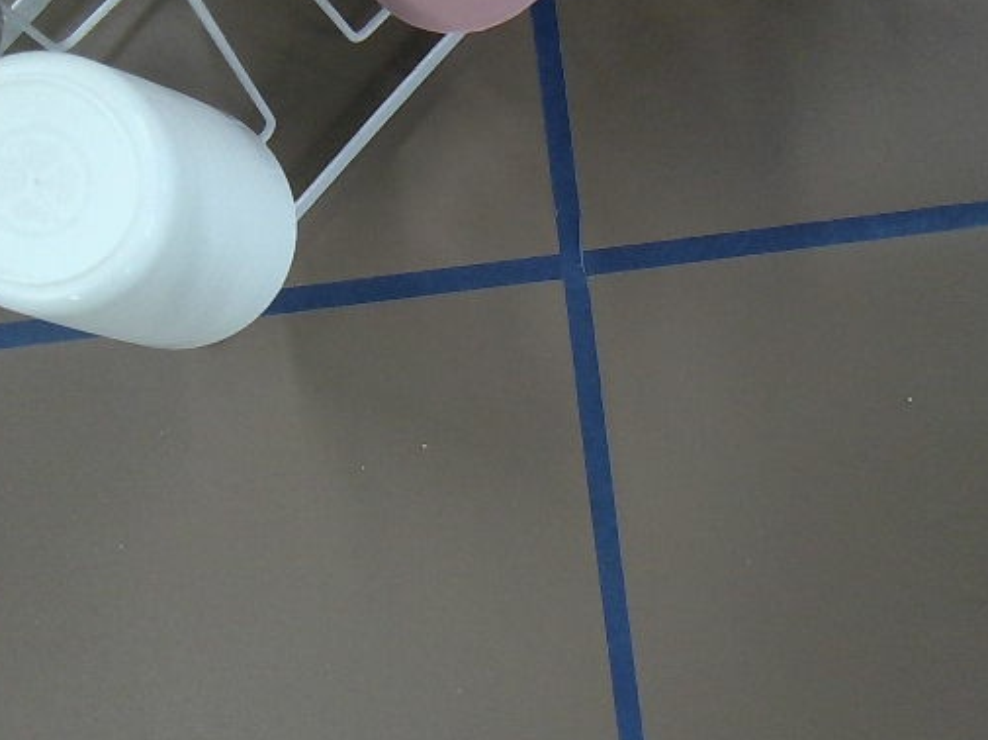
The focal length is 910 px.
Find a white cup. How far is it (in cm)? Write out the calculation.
Pixel: (89, 196)
Edges: (64, 324), (145, 81)
Apparent span = √((145 - 64)² + (324 - 81)²) = 256 px
Real span ≈ 5.7 cm
Distance from the camera = focal length × real span / apparent span = 910 × 5.7 / 256 = 20.3 cm
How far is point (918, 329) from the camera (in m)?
0.357
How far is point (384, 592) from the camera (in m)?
0.361
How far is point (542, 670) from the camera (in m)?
0.362
